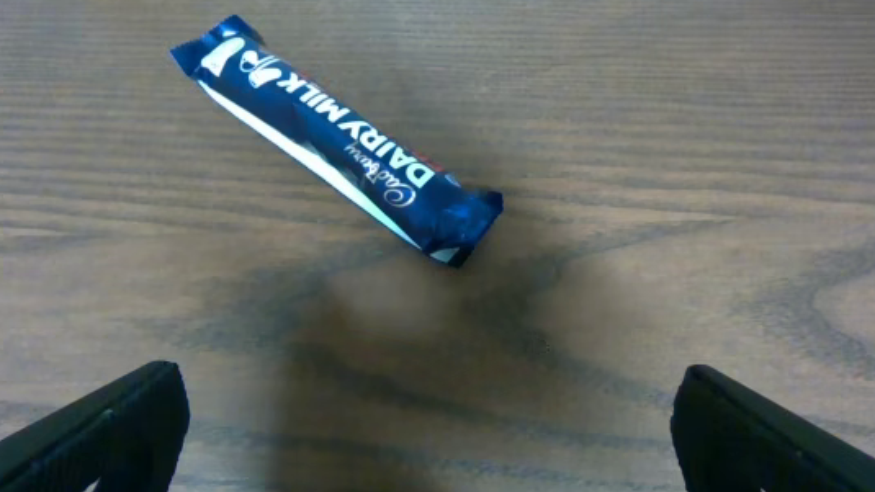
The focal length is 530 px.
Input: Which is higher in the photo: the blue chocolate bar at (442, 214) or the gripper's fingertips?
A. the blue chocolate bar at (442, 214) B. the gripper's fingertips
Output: A
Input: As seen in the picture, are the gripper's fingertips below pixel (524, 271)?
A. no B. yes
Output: B
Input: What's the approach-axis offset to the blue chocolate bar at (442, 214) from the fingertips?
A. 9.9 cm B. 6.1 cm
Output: A
